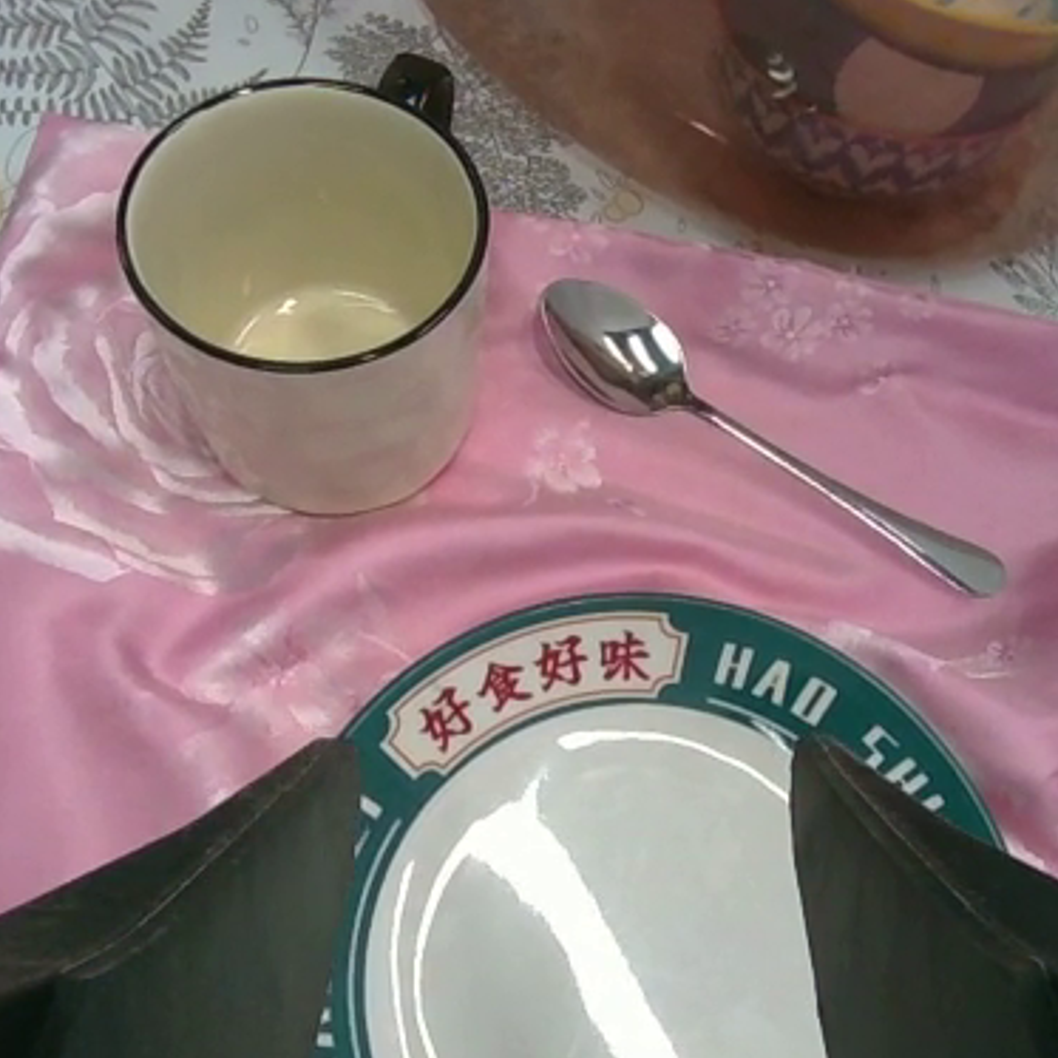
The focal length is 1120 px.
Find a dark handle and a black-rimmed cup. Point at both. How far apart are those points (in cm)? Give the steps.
Dark handle: at (415, 83), depth ≈ 30.5 cm
Black-rimmed cup: at (302, 225), depth ≈ 32.1 cm
Offset across the image ≈ 4.9 cm
Depth offset = 32.1 - 30.5 = 1.6 cm
Total distance = √(offset across the image² + depth offset²) = √(4.9² + 1.6²) = 5.2 cm
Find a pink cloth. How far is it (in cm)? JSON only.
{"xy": [100, 639], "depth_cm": 29.6}
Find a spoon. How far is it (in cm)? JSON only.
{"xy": [622, 355], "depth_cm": 34.8}
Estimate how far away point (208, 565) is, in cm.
31.4
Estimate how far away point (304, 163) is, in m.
0.300
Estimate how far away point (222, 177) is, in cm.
29.1
